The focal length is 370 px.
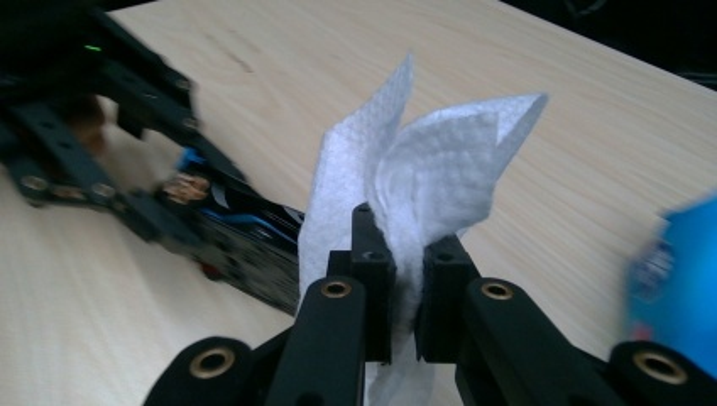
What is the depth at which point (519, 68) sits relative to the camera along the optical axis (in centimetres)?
36.3

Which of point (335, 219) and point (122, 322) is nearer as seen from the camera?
point (335, 219)

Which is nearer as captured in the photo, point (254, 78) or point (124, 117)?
point (124, 117)

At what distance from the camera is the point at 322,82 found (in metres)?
0.334

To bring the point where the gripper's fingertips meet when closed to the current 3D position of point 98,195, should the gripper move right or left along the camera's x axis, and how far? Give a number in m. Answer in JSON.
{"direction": "left", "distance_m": 0.118}

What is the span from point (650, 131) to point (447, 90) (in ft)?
0.566

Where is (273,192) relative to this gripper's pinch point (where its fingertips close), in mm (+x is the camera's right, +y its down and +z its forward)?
(-66, -14, 136)

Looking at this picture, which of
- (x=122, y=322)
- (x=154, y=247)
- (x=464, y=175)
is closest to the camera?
(x=464, y=175)

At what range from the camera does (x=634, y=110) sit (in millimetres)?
326

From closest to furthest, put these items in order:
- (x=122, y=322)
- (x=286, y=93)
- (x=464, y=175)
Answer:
(x=464, y=175) → (x=122, y=322) → (x=286, y=93)

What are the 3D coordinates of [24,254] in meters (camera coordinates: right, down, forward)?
(-0.192, 0.030, 0.210)

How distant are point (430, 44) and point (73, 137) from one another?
1.101ft

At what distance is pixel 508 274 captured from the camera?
21.4 centimetres

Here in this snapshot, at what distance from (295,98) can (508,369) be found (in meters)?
0.298

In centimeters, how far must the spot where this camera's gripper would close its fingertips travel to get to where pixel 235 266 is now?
9.9

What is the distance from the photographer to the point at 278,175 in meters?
0.259

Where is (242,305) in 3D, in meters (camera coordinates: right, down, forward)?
(-0.062, 0.055, 0.197)

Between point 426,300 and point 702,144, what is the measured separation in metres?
0.353

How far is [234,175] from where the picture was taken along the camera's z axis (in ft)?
0.591

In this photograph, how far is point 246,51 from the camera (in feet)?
1.199

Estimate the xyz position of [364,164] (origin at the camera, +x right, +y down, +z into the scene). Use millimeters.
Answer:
(2, -11, 107)

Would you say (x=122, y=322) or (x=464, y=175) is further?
(x=122, y=322)

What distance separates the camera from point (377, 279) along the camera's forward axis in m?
0.074

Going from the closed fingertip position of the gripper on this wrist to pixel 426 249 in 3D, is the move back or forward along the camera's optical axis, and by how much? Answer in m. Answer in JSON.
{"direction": "back", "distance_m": 0.029}

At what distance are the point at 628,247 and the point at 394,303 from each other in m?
0.217

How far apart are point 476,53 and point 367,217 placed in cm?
34.8

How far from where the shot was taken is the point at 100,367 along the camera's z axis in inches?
6.84
